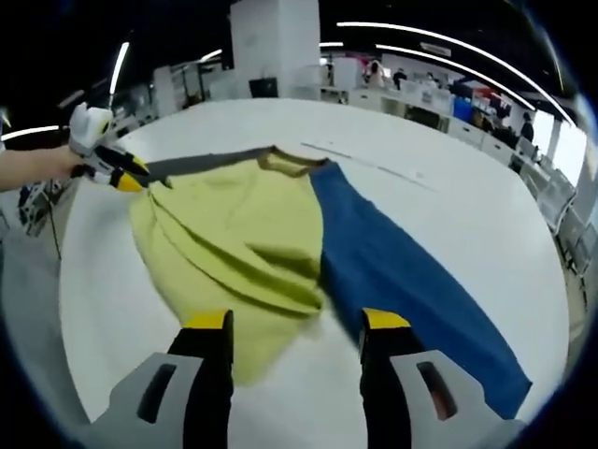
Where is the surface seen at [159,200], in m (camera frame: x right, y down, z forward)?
(-0.197, -0.035, 0.236)

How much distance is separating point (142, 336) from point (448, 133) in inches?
93.77

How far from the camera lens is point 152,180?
331 millimetres

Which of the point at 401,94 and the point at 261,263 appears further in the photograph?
the point at 401,94

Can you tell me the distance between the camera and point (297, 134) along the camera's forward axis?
0.47m

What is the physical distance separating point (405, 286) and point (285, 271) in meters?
0.11

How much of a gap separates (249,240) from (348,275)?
95 millimetres

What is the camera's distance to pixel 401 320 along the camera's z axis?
0.08m

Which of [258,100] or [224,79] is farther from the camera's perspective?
[224,79]

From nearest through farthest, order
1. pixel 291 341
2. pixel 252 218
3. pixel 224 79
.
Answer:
pixel 291 341
pixel 252 218
pixel 224 79

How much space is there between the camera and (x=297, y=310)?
5.17 inches

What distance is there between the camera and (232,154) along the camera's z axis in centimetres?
38.0

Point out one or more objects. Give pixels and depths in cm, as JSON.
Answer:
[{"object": "brownish collar", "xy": [285, 159], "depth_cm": 33.8}, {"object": "thin pale strip", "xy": [374, 166], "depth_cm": 33.4}, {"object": "blue sleeve", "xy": [402, 271], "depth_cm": 16.7}]

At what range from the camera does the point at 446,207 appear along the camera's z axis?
24.4 centimetres

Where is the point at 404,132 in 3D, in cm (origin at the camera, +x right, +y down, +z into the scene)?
(35.8, -30.6, 53.1)

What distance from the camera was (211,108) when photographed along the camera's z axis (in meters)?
1.02

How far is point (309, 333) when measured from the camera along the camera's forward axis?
13.6cm

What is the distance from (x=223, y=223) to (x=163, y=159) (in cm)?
39.4
